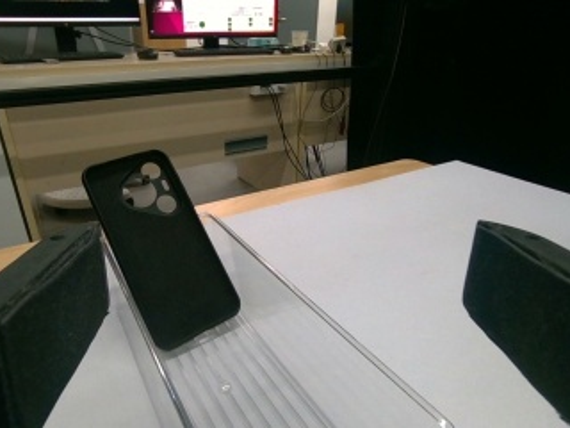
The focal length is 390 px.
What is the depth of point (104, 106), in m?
1.352
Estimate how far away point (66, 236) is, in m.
0.084
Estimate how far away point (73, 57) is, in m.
1.421
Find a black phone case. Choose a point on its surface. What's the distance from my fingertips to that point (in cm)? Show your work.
Where the fingertips would meet: at (276, 239), depth ≈ 11.4 cm
Black phone case: at (186, 298), depth ≈ 31.5 cm
Ahead = object depth - fingertip depth = 31.5 - 11.4 = 20.1 cm
Right of the fingertips ≈ -5.6 cm
Down from the fingertips ≈ 6.2 cm
Distance = sqrt(ahead^2 + right^2 + down^2) = sqrt(20.1^2 + (-5.6)^2 + 6.2^2) = 21.8 cm
